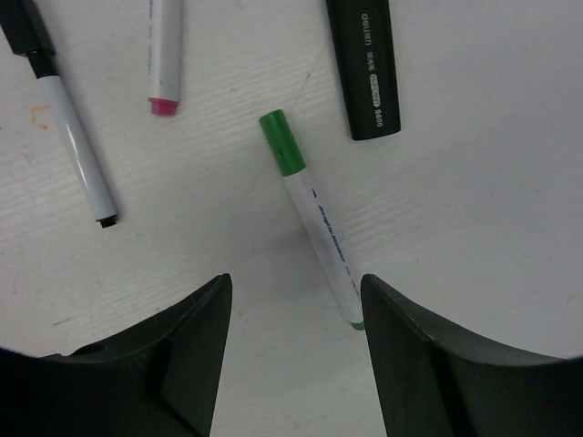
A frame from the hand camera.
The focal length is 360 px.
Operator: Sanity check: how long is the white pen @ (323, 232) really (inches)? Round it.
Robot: Looks like 5 inches.
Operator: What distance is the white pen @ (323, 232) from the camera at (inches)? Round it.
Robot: Close to 7 inches.
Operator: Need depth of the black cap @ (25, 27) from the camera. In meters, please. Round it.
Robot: Looks like 0.15 meters.
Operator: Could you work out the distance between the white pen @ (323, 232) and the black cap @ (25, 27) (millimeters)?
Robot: Just about 160 millimeters.
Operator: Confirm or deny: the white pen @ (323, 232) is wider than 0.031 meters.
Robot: no
